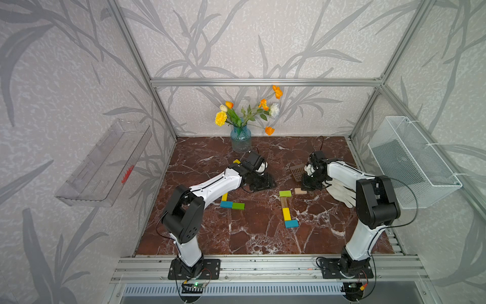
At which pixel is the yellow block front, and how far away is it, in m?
(286, 211), 0.900 m
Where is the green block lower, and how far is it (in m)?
(235, 206), 0.920 m
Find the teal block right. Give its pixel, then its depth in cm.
(288, 224), 86.9 cm
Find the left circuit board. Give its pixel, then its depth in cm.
(196, 286), 71.5 cm
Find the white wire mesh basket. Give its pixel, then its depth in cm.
(426, 182), 60.4 cm
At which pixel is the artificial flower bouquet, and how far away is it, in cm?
(225, 115), 92.2 cm
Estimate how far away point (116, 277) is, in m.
0.745
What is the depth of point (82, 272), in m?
0.618
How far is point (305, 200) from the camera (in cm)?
95.1
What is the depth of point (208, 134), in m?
1.277
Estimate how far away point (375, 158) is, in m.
0.868
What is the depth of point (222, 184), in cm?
56.3
